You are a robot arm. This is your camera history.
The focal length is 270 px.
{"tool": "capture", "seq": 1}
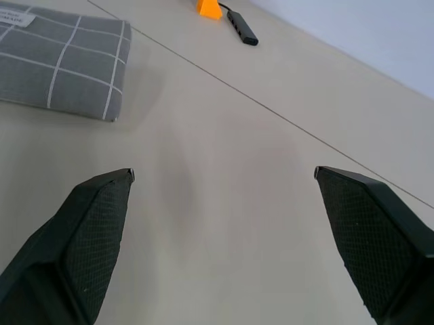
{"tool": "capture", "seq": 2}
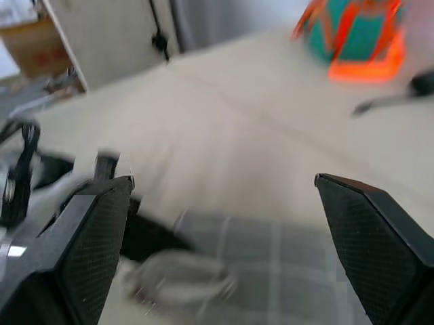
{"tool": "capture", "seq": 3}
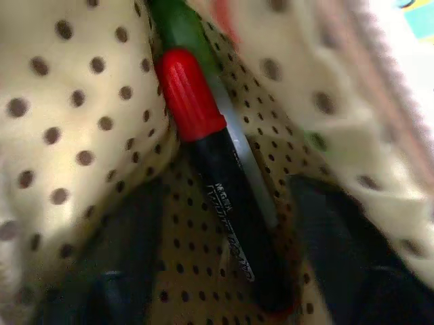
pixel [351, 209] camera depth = 7 cm
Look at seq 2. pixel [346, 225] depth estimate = 8 cm
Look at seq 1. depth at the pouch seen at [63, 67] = 20 cm
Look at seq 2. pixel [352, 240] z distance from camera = 8 cm
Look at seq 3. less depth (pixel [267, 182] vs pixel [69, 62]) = pixel [69, 62]
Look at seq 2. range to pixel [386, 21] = 51 cm
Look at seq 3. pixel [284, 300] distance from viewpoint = 13 cm
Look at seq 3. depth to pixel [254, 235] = 12 cm
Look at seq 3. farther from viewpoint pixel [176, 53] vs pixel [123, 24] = pixel [176, 53]
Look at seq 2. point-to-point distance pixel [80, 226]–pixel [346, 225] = 8 cm
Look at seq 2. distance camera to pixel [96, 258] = 7 cm
